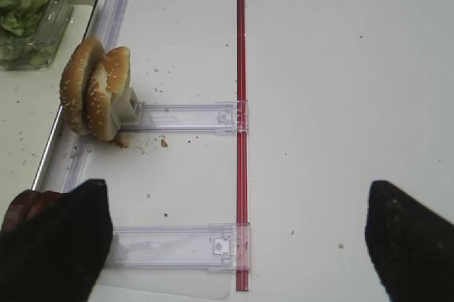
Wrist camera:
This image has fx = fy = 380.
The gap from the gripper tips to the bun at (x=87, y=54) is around 268 millimeters.
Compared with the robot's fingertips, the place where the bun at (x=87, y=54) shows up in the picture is higher.
